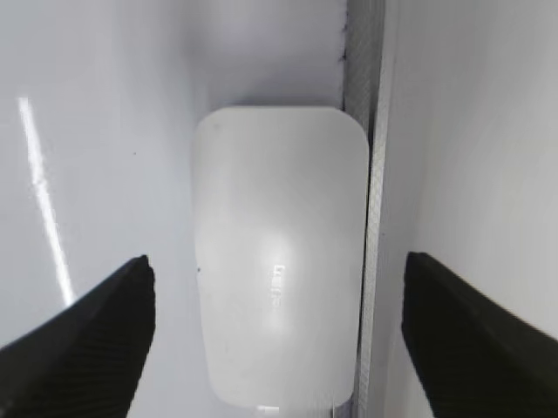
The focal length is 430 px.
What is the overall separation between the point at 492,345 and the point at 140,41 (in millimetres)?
148

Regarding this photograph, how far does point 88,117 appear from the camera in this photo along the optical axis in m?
0.172

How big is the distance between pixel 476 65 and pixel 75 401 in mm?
162

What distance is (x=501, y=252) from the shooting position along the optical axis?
190mm

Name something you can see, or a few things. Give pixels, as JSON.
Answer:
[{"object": "eraser", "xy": [279, 260]}]

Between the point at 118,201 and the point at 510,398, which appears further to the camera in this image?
the point at 118,201

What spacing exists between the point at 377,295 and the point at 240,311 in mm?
72

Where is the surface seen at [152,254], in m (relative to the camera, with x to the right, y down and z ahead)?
(-0.059, 0.028, 0.195)

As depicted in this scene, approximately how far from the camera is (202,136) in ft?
0.493

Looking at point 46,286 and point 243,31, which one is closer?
point 243,31

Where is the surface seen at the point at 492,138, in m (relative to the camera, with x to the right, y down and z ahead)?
(0.084, -0.022, 0.171)

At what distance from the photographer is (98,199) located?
0.186 meters

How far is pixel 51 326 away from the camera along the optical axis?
8.3 cm

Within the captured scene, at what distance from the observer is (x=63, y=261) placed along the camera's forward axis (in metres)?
0.199

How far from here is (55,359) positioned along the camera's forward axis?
0.072m

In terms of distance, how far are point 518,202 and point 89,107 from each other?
0.180 meters

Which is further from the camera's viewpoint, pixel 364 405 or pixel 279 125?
pixel 364 405

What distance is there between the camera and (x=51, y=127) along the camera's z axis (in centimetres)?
17.4
